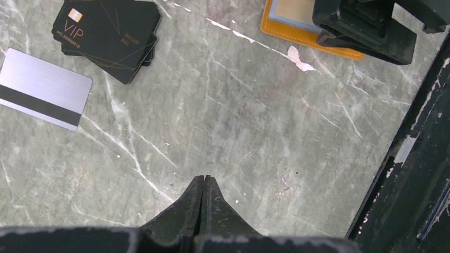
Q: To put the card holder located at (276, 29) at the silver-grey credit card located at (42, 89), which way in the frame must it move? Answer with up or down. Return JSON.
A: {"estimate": "down"}
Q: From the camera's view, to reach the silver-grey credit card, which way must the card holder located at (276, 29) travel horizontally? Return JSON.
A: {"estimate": "left"}
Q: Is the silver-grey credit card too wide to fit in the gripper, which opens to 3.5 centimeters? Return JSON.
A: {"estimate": true}
